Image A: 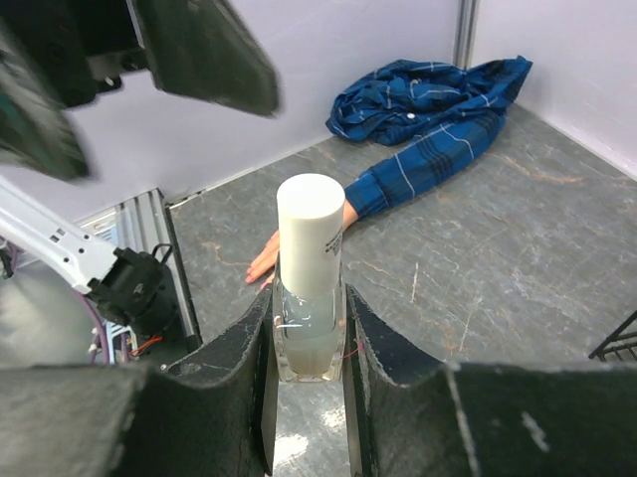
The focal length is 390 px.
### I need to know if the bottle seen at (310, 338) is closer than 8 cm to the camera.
Nope.

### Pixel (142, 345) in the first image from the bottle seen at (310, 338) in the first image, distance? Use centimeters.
52.6 cm.

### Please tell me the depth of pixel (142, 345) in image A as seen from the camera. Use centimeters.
55.6 cm.

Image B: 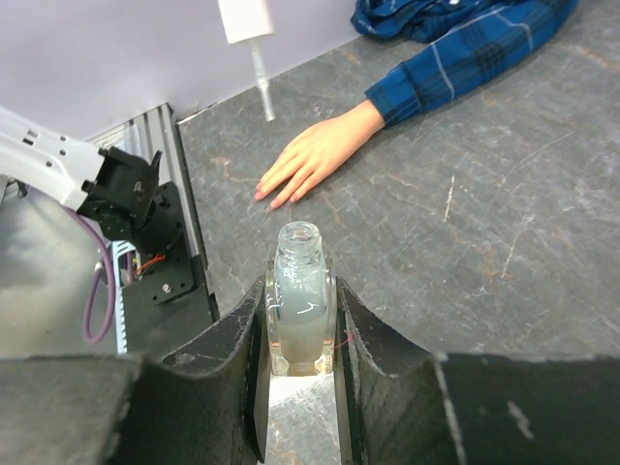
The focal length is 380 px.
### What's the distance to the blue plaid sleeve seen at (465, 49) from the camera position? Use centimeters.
49.0 cm.

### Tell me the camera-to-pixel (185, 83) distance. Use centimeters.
69.8 cm.

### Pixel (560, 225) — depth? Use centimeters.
40.4 cm.

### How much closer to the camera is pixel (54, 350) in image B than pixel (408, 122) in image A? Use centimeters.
22.6 cm.

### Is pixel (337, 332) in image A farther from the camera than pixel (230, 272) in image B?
Nope.

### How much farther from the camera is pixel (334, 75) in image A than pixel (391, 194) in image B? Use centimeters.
30.5 cm.

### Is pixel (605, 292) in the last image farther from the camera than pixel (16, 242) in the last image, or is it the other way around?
Pixel (16, 242) in the last image.

